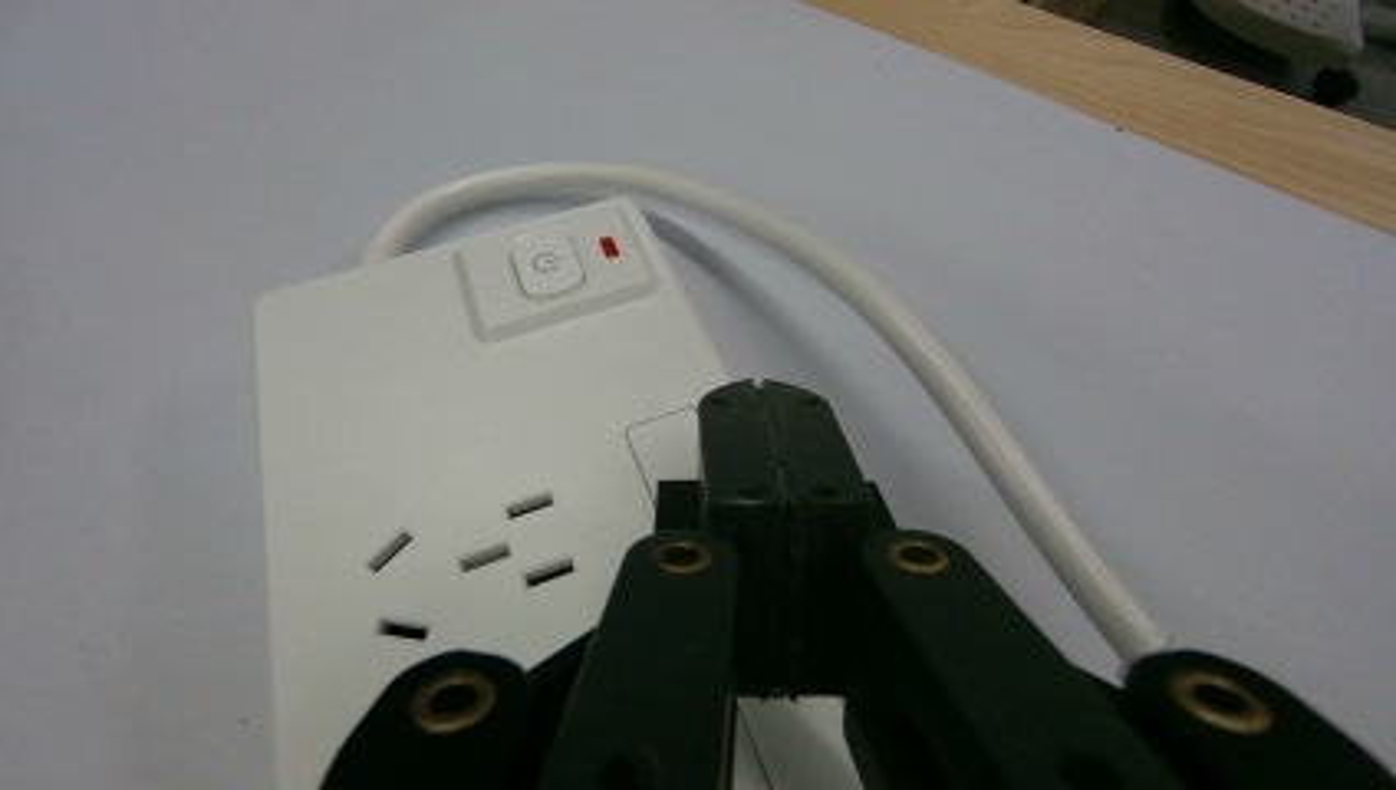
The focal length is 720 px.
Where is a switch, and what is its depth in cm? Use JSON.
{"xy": [551, 271], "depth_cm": 14.7}
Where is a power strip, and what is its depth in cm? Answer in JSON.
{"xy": [485, 370], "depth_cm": 13.6}
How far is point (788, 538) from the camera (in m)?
0.073
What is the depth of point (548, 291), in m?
0.144
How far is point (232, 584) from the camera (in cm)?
13.8
